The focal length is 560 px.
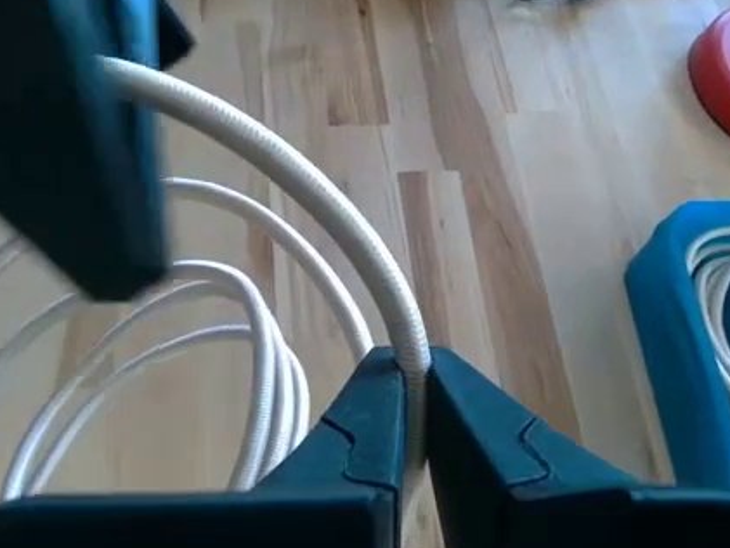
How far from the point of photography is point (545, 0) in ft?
1.545

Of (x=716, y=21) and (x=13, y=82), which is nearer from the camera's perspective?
(x=13, y=82)

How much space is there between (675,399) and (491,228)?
15.4 centimetres

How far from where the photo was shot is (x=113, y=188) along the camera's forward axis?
3.50 inches

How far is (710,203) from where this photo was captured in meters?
0.332

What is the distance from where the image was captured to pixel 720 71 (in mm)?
434

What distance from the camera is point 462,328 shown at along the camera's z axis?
35.6 centimetres

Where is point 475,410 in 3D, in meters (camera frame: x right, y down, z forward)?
(0.015, 0.019, 0.077)

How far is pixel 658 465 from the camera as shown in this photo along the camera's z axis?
1.107 ft

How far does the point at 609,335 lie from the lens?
1.200 ft

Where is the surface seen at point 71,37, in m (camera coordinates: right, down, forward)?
(-0.044, -0.035, 0.083)

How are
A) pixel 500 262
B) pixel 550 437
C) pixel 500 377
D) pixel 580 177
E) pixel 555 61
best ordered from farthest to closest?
pixel 555 61, pixel 580 177, pixel 500 262, pixel 500 377, pixel 550 437

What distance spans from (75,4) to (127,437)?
27.5cm

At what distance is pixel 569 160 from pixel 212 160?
25.7 centimetres

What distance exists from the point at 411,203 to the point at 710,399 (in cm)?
21.0

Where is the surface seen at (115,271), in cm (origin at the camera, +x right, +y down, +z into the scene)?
(-4.1, 0.0, 9.2)

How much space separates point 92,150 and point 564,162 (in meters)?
0.382

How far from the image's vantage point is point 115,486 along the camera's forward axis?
0.983 ft

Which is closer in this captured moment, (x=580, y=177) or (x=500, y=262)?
(x=500, y=262)

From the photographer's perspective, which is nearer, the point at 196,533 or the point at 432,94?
the point at 196,533

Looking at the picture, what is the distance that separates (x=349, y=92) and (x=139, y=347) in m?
0.230

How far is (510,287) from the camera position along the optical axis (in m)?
0.370

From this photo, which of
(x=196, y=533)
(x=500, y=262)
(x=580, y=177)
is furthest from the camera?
(x=580, y=177)
